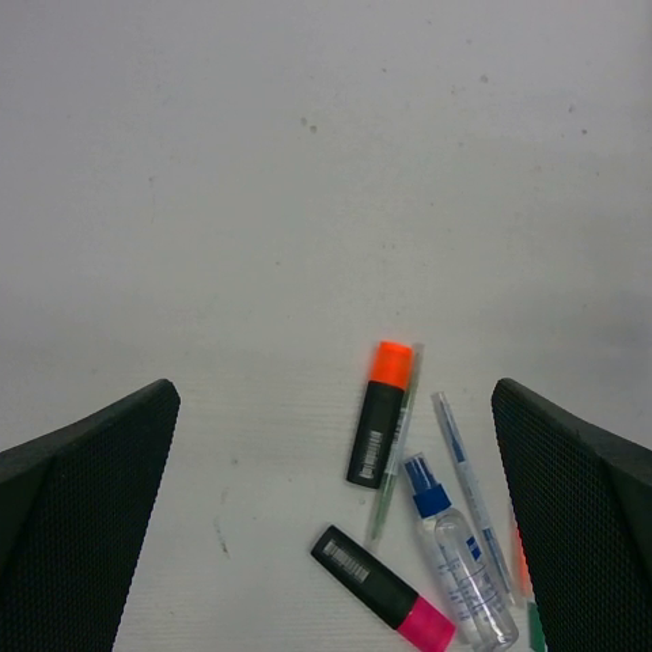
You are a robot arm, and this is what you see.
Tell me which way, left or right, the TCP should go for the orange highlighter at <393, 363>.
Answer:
right
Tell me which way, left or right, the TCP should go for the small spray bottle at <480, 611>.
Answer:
right
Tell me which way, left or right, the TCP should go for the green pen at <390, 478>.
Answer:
right
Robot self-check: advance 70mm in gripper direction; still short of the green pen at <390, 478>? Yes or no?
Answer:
yes
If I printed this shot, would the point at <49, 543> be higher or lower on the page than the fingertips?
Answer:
lower
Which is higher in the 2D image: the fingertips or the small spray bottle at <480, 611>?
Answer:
the fingertips
